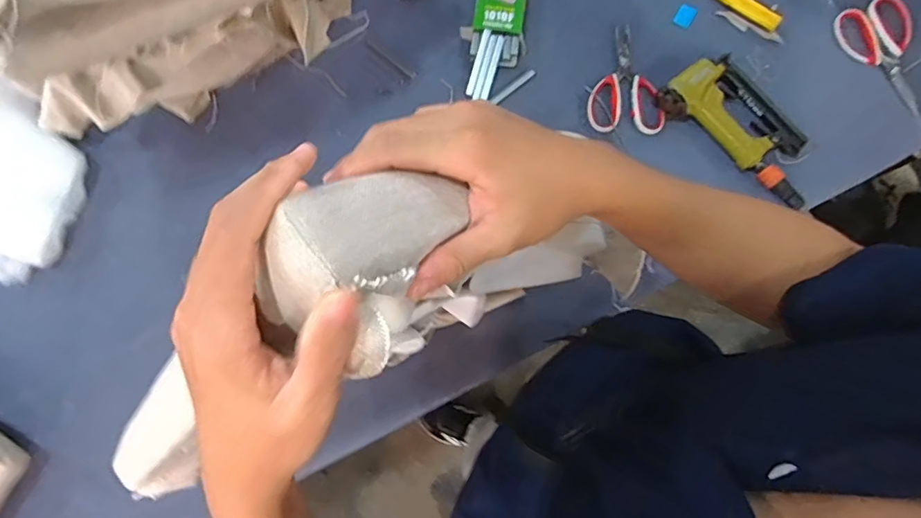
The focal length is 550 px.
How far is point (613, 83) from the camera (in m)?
0.825
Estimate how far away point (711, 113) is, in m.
0.785
